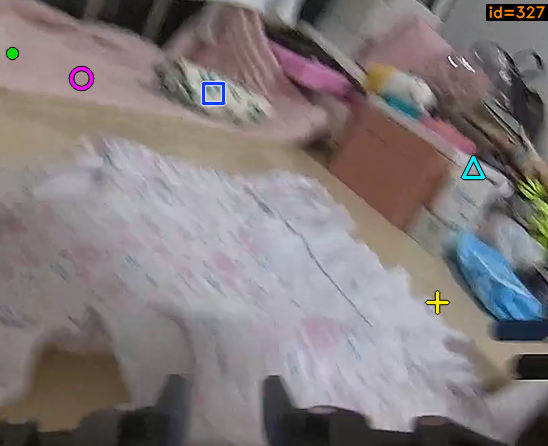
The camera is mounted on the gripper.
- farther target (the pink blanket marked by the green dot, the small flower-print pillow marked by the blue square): the small flower-print pillow
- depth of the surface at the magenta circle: 61.6 cm
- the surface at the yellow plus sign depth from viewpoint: 54.7 cm
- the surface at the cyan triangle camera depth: 67.2 cm
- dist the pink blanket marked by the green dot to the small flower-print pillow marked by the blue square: 28.1 cm
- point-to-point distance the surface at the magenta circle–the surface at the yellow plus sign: 53.1 cm
